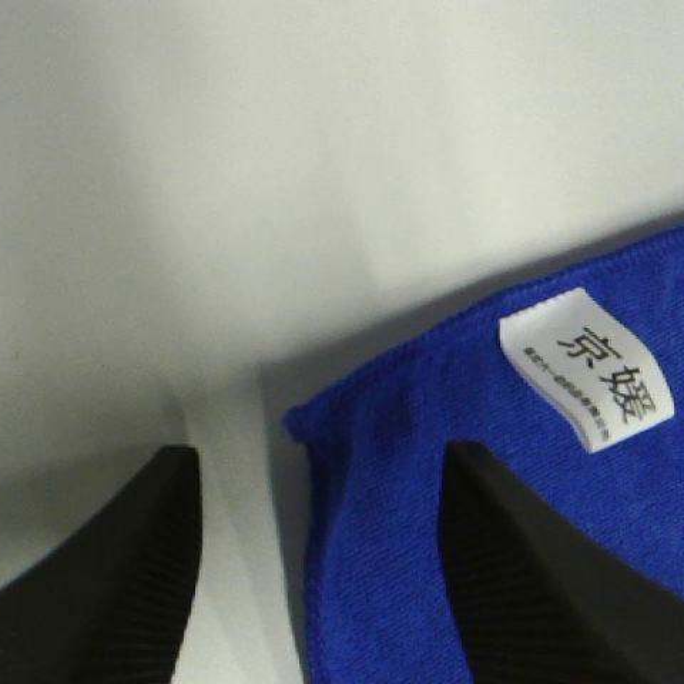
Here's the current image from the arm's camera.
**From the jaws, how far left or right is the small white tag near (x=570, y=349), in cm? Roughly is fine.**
Right 6 cm

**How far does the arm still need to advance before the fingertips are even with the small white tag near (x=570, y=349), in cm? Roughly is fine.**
~4 cm

